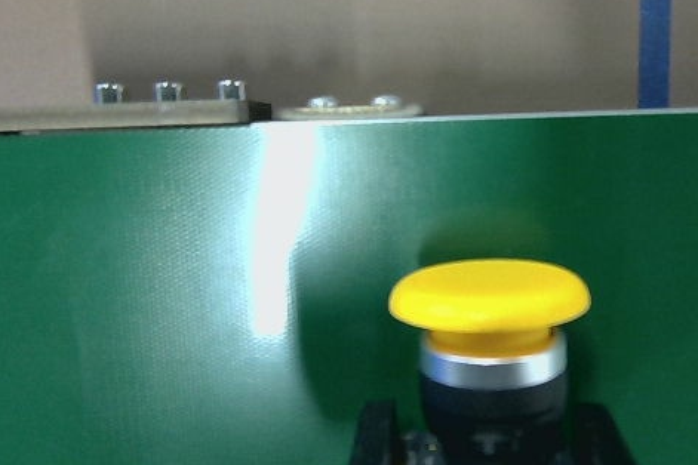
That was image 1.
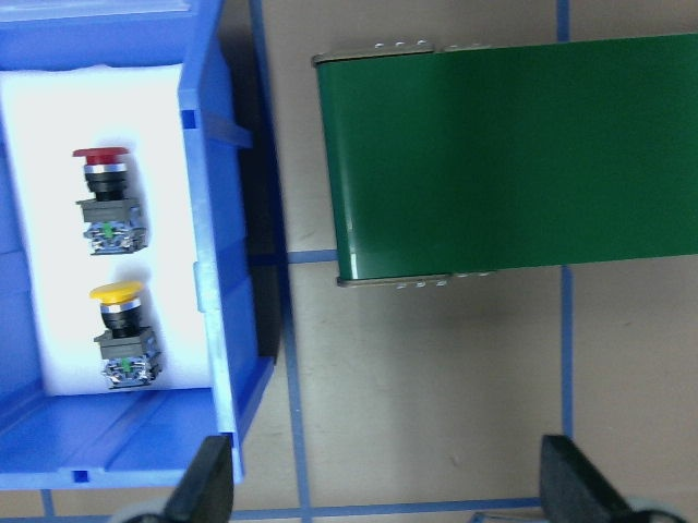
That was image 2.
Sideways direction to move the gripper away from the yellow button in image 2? right
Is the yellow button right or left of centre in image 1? right
